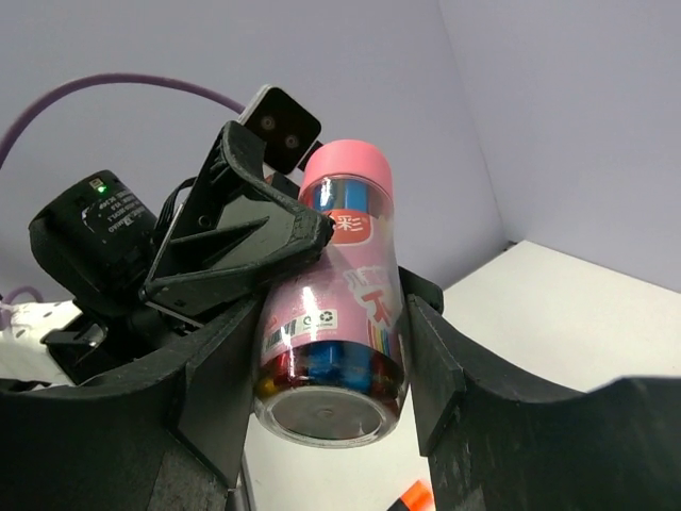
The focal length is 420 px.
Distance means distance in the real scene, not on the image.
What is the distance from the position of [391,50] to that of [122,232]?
0.663 meters

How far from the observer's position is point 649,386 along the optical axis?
3.3 centimetres

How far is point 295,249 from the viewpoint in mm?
126

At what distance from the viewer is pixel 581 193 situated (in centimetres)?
70.3

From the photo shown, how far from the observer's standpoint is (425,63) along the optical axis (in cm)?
78.7

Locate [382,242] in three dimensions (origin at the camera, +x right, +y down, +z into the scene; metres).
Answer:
(0.012, -0.004, 0.149)

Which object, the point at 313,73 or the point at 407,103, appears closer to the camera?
the point at 313,73

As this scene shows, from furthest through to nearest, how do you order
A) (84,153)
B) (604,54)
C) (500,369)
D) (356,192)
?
(84,153) > (604,54) > (356,192) > (500,369)

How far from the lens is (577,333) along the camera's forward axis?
2.098 ft

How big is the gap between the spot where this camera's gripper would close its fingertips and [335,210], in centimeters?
3.6

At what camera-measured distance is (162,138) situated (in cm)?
66.5

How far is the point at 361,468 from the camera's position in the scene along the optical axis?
589mm

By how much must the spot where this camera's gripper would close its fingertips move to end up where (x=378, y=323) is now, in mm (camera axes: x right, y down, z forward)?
(14, 1, -33)

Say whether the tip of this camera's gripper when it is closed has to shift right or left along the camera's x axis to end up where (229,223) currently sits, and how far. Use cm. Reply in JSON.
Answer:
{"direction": "left", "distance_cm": 4.6}

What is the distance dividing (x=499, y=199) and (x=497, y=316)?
1.004 ft

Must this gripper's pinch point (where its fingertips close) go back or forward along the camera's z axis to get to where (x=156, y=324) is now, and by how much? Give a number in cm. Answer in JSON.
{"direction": "forward", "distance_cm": 9.9}

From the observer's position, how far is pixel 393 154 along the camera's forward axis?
813 millimetres

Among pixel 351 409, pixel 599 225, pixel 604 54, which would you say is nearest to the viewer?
pixel 351 409

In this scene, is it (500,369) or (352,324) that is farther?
(352,324)

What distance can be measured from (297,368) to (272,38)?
2.276ft

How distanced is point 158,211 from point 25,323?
0.392m

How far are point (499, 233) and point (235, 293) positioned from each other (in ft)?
2.996

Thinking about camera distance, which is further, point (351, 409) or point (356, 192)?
point (356, 192)

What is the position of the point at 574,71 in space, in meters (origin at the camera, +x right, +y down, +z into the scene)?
(0.322, -0.260, 0.594)

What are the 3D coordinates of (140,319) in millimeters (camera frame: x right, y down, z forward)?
(-129, 42, 257)

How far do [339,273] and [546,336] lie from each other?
63.0 cm

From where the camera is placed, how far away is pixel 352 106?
0.757 m
